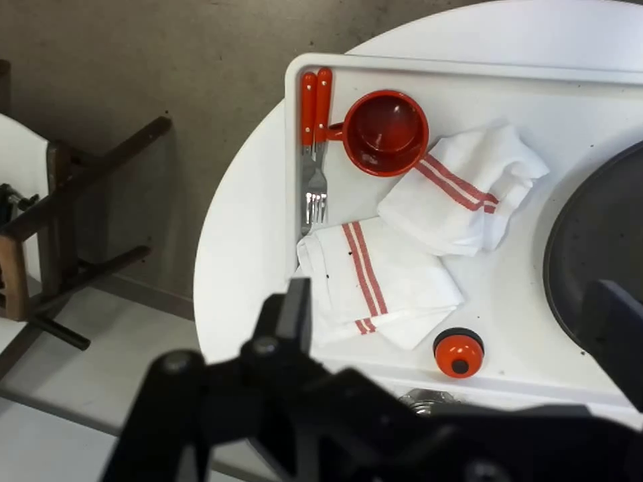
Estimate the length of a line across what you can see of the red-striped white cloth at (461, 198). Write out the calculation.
Physical size ~ 15.6 cm
Opposite edges: (420, 241), (520, 140)
Size in the image = sqrt((520 - 420)**2 + (241 - 140)**2) = 142 px
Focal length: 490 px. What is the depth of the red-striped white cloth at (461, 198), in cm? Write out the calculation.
Distance = focal length * physical size / size in the image = 490 * 15.6 / 142 = 53.8 cm
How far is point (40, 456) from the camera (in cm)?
110.3
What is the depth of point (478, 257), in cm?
64.9
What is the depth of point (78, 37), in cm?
141.4
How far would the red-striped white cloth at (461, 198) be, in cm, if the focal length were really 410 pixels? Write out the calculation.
Distance = focal length * physical size / size in the image = 410 * 15.6 / 142 = 45.0 cm
